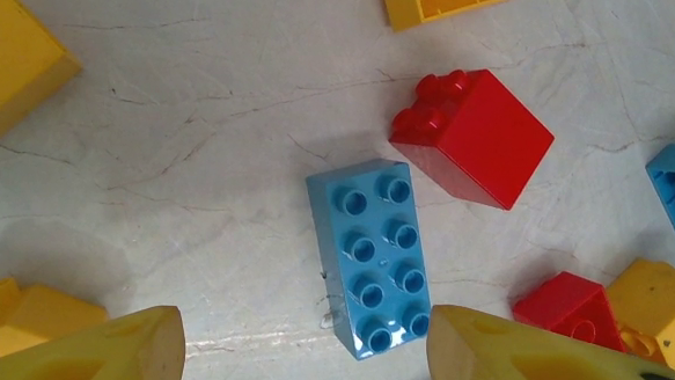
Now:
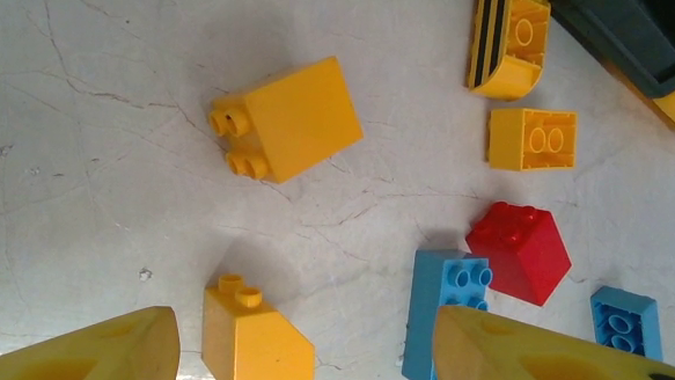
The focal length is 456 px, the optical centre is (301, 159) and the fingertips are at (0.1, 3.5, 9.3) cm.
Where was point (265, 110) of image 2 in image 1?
out of view
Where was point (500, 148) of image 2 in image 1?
out of view
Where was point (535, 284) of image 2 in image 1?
[486, 180]
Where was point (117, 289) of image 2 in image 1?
out of view
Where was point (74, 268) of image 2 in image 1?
out of view
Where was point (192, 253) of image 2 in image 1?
out of view
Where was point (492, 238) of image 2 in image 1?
[410, 131]
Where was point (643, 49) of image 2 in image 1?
out of view
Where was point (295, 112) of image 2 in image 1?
out of view
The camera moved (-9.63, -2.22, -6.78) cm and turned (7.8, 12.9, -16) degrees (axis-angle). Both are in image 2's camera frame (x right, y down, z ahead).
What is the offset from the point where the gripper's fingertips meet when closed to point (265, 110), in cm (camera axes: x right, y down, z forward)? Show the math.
In image 1: out of view, so can't triangulate
Depth ≈ 14.6 cm
Right of the camera = (x - centre x) * depth / focal length = (265 - 301) * 14.6 / 456 = -1.2 cm
Down from the camera = (y - centre y) * depth / focal length = (110 - 159) * 14.6 / 456 = -1.6 cm
From the fingertips = (right, down, depth) - fingertips = (-1.2, -1.6, 14.6) - (0.1, 3.5, 9.3) = (-1.3, -5.1, 5.3) cm
Between the fingers? no
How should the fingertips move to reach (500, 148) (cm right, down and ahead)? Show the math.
In image 1: out of view, so can't triangulate
Depth ≈ 23.6 cm
Right of the camera = (x - centre x) * depth / focal length = (500 - 301) * 23.6 / 456 = 10.3 cm
Down from the camera = (y - centre y) * depth / focal length = (148 - 159) * 23.6 / 456 = -0.6 cm
From the fingertips = (right, down, depth) - fingertips = (10.3, -0.6, 23.6) - (0.1, 3.5, 9.3) = (10.2, -4.1, 14.3) cm
Between the fingers? no
